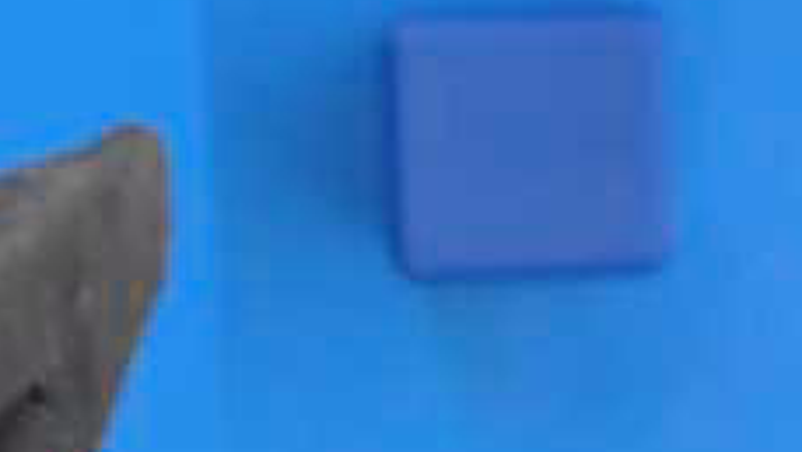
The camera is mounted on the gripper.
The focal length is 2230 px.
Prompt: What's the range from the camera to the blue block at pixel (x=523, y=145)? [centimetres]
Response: 30.9 cm.

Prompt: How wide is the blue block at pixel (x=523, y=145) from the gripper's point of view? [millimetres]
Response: 38 mm.

